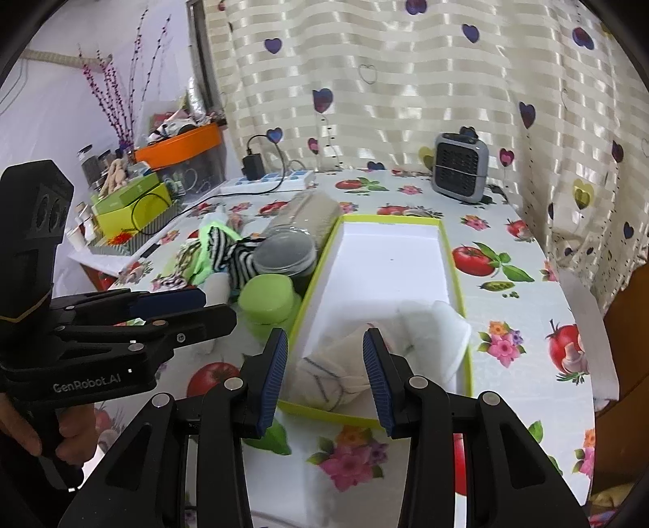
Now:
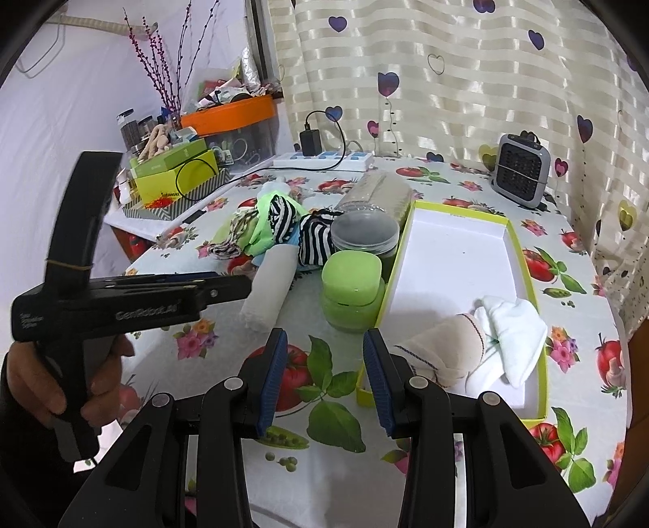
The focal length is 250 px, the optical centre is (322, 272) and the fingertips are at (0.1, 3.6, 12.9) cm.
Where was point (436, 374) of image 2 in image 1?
[340, 383]
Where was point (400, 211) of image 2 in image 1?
[323, 228]
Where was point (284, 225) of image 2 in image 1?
[218, 255]
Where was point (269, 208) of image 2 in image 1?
[208, 240]
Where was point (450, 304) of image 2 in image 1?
[374, 312]
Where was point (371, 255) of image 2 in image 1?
[283, 276]
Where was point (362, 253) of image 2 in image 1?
[276, 275]
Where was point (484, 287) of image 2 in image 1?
[411, 291]
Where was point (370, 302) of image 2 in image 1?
[284, 319]
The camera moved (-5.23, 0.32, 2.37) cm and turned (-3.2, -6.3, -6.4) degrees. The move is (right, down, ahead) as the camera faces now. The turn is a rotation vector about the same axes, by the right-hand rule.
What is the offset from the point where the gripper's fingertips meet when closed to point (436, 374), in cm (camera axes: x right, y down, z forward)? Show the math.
Same point in image 1: (340, 383)
Lens distortion: too large to triangulate
Estimated depth ≈ 14.1 cm
Right of the camera ≈ 7.4 cm
Down from the camera ≈ 6.6 cm
Offset = (right, down, depth) − fingertips = (7.4, 6.6, 14.1) − (0.1, 3.6, 12.9) = (7.3, 3.0, 1.2) cm
Would the fingertips close on that exact spot? no
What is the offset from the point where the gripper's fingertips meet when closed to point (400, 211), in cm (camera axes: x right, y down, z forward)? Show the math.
Same point in image 1: (323, 228)
Lens distortion: too large to triangulate
Estimated depth ≈ 29.0 cm
Right of the camera ≈ 9.5 cm
Down from the camera ≈ -7.5 cm
Offset = (right, down, depth) − fingertips = (9.5, -7.5, 29.0) − (0.1, 3.6, 12.9) = (9.4, -11.1, 16.1) cm
Would the fingertips close on that exact spot? no
